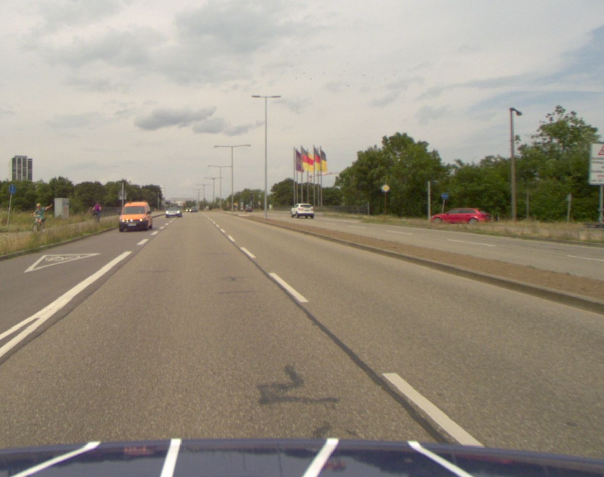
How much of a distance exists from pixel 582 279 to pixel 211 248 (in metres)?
10.9

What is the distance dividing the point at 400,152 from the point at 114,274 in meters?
51.7

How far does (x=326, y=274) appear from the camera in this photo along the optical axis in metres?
11.3

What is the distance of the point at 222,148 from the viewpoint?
229ft

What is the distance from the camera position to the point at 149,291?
8627mm

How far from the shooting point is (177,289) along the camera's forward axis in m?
9.04

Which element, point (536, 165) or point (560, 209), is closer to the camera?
point (560, 209)

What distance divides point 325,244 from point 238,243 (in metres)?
3.62

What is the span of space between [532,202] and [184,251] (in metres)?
39.4

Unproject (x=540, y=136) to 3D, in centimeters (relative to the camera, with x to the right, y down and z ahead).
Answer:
(2543, -1182, 6111)

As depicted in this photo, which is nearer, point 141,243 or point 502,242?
point 141,243

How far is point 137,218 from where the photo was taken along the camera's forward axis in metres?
26.2

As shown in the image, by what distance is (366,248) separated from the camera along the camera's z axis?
51.5ft

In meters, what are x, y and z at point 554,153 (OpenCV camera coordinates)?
(25.61, -9.41, 58.48)

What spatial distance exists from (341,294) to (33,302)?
5.57m

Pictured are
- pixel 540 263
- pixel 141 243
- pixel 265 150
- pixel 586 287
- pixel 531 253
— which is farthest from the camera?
pixel 265 150

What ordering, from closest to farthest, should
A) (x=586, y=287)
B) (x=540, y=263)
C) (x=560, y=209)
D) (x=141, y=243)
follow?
1. (x=586, y=287)
2. (x=540, y=263)
3. (x=141, y=243)
4. (x=560, y=209)

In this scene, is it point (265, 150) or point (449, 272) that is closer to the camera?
point (449, 272)

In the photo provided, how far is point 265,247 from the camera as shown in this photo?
690 inches

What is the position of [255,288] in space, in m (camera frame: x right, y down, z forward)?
(-1.02, 0.99, 9.34)

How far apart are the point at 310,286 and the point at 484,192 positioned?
43.6 m

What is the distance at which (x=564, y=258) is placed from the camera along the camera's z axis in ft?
52.8

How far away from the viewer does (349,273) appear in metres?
11.5
